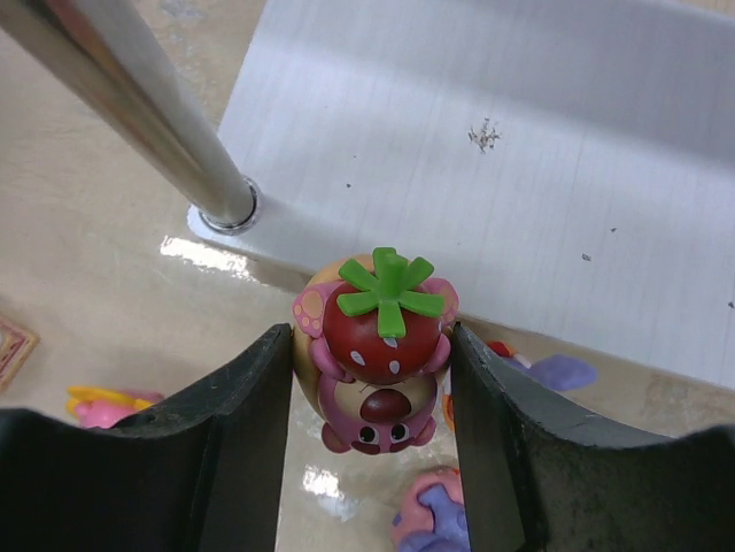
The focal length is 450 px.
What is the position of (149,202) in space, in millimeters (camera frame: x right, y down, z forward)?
(-144, -51, 284)

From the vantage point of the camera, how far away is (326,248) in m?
0.217

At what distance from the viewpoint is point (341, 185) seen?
0.222 meters

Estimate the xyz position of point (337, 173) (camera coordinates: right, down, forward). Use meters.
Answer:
(-0.020, -0.054, 0.223)

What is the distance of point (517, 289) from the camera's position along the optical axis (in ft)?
0.710

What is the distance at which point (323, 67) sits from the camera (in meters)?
0.232

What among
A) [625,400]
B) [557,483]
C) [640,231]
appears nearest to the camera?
[557,483]

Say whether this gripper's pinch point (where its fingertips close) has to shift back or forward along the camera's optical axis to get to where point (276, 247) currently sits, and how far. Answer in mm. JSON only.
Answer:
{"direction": "forward", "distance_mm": 67}

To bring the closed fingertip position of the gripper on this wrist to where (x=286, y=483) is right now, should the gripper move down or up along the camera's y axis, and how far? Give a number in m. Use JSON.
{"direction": "down", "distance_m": 0.098}

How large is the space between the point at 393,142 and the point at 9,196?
24.7 centimetres

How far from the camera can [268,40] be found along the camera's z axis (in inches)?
9.17

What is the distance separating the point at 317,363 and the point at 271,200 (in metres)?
0.118

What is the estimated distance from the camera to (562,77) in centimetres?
23.5

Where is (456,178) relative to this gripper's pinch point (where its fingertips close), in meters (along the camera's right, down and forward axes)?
(0.041, -0.070, 0.075)

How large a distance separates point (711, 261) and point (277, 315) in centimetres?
23.5

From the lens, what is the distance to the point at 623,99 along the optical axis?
9.20 inches

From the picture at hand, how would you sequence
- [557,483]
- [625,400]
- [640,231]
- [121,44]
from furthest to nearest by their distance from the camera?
[625,400], [640,231], [121,44], [557,483]

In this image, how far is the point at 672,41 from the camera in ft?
0.786

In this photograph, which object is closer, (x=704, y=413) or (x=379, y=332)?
(x=379, y=332)

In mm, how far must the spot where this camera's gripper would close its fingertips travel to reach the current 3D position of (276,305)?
141

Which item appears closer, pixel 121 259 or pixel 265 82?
pixel 265 82

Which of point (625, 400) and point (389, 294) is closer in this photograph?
point (389, 294)

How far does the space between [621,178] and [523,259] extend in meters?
0.068

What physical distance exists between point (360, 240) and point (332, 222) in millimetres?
16

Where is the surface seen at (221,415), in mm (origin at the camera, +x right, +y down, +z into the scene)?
(-27, 23, 78)

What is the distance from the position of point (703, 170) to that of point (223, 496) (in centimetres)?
26.3

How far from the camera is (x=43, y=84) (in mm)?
294
